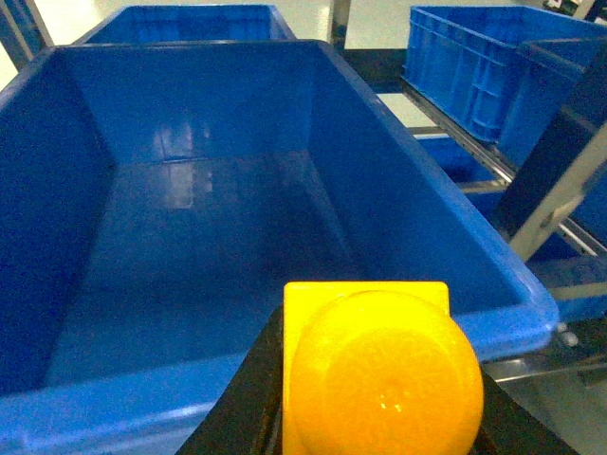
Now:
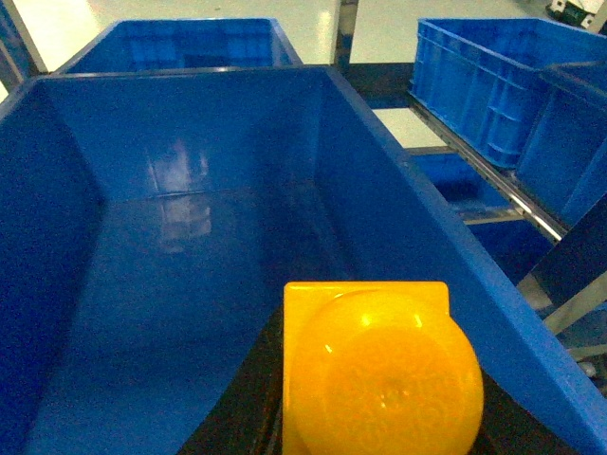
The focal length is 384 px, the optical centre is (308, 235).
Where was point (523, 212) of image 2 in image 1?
[504, 183]
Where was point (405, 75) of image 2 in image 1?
[398, 61]
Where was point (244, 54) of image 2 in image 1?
[244, 39]
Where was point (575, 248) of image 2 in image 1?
[527, 182]
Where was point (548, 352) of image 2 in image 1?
[485, 238]
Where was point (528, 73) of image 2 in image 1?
[508, 50]
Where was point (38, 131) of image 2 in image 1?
[57, 92]
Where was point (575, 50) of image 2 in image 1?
[559, 36]
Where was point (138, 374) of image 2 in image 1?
[147, 304]
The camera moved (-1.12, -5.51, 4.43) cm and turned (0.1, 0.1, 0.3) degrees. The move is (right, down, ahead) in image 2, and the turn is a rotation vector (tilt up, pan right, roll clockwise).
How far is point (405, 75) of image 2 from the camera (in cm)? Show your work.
Match in image 1: (398, 61)
Lens distortion: small
With the camera's turn undone = (398, 61) rotated by (-0.1, -0.1, -0.3) degrees = (396, 61)
Disparity in y = 61 - 75 = -14 px
Pixels from centre = 61 - 235 = -174 px
Depth = (focal length * move down - pixels from centre * move ahead) / disparity = (384 * (-5.51) - (-174) * 4.43) / (-14) = (-2115.84 - (-770.82)) / (-14) = -1345.02 / (-14) = 96.1 cm
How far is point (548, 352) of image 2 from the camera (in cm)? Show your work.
Match in image 1: (485, 238)
Lens distortion: small
With the camera's turn undone = (485, 238) rotated by (-0.1, -0.1, -0.3) degrees = (484, 238)
Disparity in y = 238 - 352 = -114 px
Pixels from centre = 238 - 235 = 3 px
Depth = (focal length * move down - pixels from centre * move ahead) / disparity = (384 * (-5.51) - 3 * 4.43) / (-114) = (-2115.84 - 13.29) / (-114) = -2129.13 / (-114) = 18.7 cm
